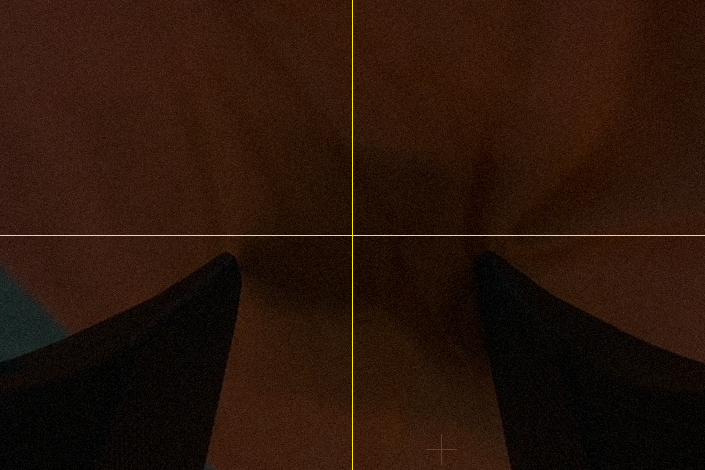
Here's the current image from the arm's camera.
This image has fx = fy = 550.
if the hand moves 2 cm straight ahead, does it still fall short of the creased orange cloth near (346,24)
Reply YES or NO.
YES

